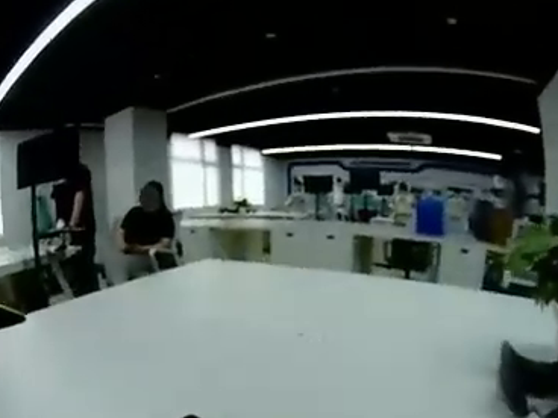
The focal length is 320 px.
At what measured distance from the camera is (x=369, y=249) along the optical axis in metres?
3.114

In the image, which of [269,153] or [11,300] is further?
[269,153]

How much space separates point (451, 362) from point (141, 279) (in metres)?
0.955

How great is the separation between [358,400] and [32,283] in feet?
7.617

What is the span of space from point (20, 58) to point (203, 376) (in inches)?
111.44

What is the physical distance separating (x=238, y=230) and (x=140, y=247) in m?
1.225

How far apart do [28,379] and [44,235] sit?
1.618 metres

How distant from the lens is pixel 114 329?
56.6 cm

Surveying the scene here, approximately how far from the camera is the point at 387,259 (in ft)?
10.724

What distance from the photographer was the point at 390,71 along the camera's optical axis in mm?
3086

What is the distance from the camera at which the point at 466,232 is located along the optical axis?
8.740 feet

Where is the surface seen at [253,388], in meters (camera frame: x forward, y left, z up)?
(0.389, 0.029, -0.246)

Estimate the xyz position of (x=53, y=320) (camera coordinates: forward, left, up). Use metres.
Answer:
(0.595, 0.541, -0.245)

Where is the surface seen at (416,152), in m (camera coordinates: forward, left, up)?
(4.771, -2.196, 1.005)

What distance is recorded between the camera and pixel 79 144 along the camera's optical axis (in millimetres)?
1663

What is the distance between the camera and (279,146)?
531.3 centimetres

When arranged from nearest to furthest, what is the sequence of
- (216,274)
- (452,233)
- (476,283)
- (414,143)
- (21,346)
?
1. (21,346)
2. (216,274)
3. (476,283)
4. (452,233)
5. (414,143)

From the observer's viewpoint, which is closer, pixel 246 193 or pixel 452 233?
pixel 452 233

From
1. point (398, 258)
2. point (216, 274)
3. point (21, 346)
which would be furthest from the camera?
point (398, 258)

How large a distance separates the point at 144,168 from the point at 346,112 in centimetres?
266.9

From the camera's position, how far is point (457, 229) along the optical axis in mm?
2700

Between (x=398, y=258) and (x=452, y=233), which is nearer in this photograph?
(x=452, y=233)

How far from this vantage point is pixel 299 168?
5.444m
